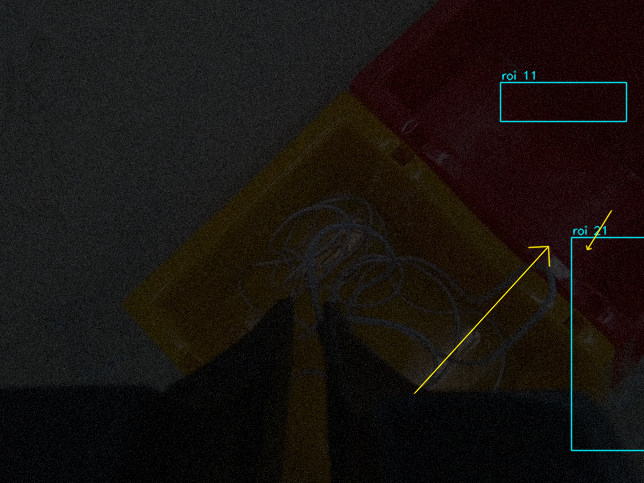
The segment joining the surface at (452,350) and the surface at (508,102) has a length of 147 mm.
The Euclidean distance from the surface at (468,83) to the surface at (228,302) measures 187 mm.
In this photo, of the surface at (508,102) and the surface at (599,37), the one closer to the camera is the surface at (599,37).
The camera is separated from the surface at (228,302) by 216 mm.
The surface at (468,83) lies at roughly 229 mm from the camera.
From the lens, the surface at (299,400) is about 205 mm away.
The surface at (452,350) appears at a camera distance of 214 mm.
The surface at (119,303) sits 223 mm from the camera.
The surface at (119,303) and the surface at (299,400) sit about 116 mm from each other.
